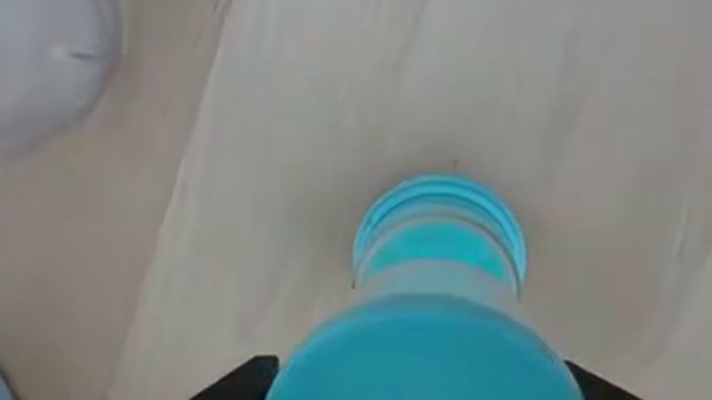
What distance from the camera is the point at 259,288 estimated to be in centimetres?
17.8

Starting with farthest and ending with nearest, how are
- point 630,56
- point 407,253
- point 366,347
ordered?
point 630,56 > point 407,253 > point 366,347

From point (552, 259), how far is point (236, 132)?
0.288ft

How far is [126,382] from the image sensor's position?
18.3 centimetres

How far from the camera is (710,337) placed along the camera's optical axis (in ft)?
0.558

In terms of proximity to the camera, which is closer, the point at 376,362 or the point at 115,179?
the point at 376,362

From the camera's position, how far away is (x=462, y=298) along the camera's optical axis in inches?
3.25

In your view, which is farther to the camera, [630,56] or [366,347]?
[630,56]

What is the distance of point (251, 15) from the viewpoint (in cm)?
17.1

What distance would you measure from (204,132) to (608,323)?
116 mm

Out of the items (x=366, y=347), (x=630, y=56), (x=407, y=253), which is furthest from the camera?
(x=630, y=56)

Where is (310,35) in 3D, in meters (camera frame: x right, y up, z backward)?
(-0.011, 0.040, -0.170)

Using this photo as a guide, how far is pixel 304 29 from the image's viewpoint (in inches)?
6.69

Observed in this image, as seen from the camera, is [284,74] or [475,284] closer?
[475,284]

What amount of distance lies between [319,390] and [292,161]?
0.321ft

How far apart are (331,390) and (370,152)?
0.097 m

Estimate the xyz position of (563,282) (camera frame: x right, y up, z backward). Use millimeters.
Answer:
(54, -21, -172)

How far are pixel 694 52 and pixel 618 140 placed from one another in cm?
2.6

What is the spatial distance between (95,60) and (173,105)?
2.3 centimetres

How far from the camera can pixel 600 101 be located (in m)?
0.166

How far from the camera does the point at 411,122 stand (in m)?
0.170

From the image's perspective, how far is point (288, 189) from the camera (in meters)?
0.174

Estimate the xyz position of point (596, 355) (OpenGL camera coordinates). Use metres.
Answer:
(0.063, -0.041, -0.173)
